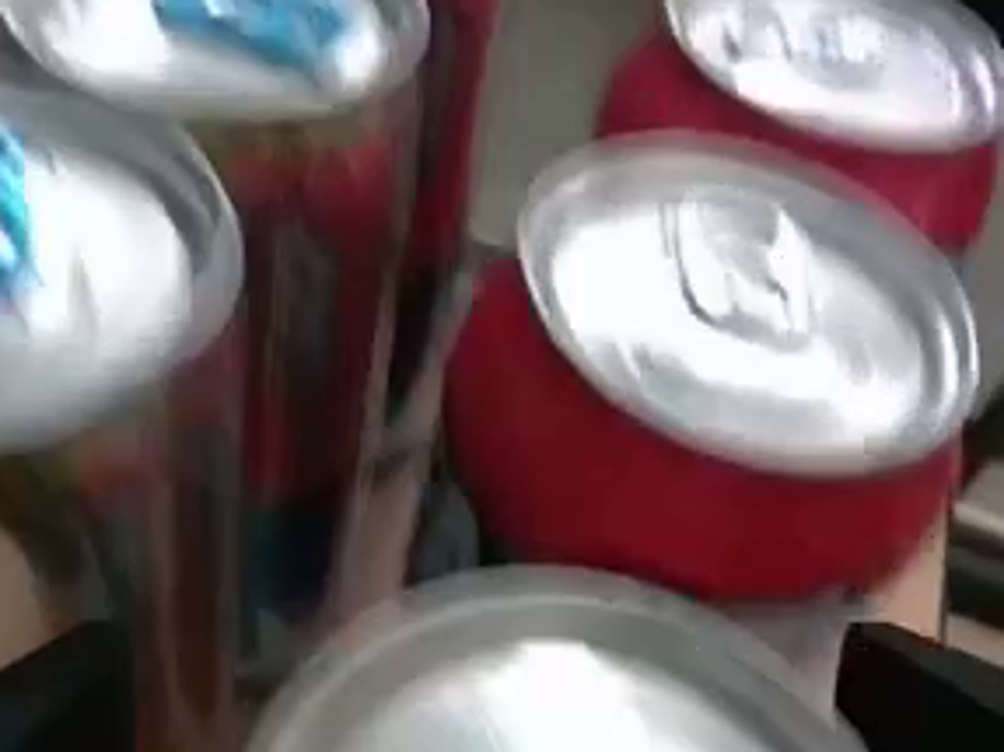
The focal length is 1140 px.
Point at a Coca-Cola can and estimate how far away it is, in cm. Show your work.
Location: (816, 57)
Endpoints: (661, 22), (999, 135)
Size in pixels = √((999 − 661)² + (135 − 22)²) = 356 px
Actual size ≈ 5.2 cm
Depth = focal length × actual size ÷ size in pixels = 1140 × 5.2 ÷ 356 = 16.7 cm
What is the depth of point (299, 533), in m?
0.187
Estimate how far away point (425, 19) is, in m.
0.138
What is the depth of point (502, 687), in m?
0.092
